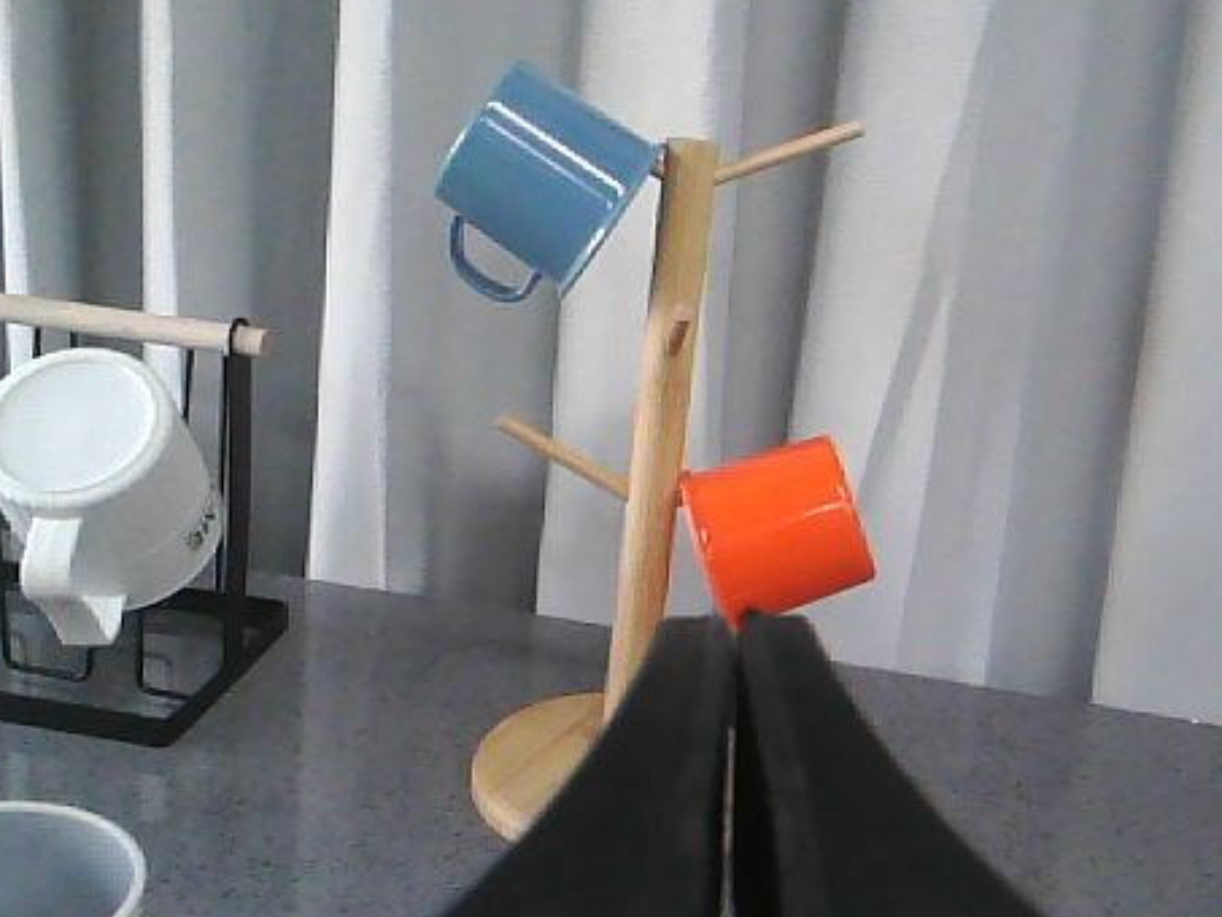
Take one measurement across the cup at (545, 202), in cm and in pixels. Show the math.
True span ≈ 6.6 cm
Endpoints: (459, 141), (602, 242)
Span in the image = √((602 − 459)² + (242 − 141)²) = 175 px
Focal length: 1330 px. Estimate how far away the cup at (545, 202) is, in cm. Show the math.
Distance = focal length × true span / span in the image = 1330 × 6.6 / 175 = 50.2 cm
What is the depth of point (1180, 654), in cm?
71.4
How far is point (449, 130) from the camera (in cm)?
71.7
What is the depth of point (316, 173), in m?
0.751
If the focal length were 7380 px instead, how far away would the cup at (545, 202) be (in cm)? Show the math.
Distance = focal length × true span / span in the image = 7380 × 6.6 / 175 = 278.3 cm
